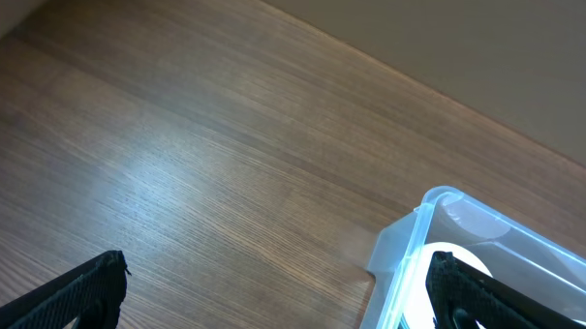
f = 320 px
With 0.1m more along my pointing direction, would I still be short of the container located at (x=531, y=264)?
yes
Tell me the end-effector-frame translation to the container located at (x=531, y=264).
Shift 0.274m right, 0.182m down and 0.180m forward.
